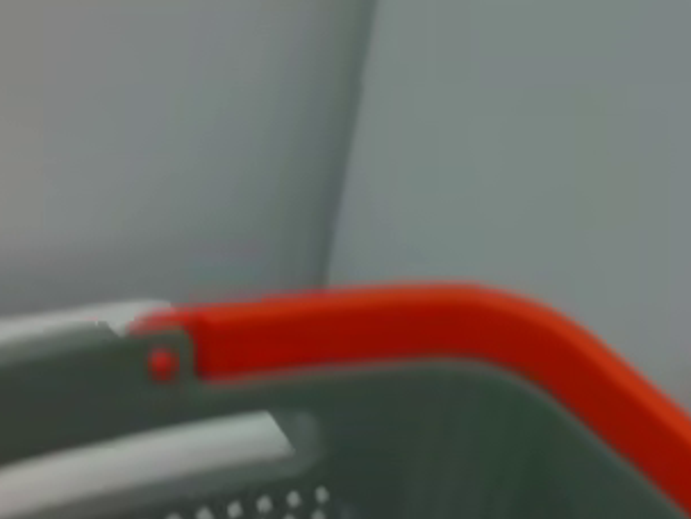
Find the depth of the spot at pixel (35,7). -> around 658 mm
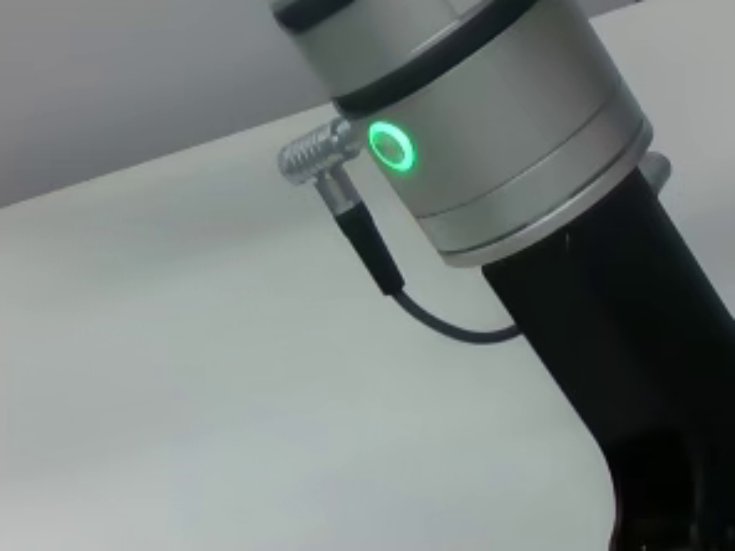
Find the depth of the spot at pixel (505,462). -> around 479 mm
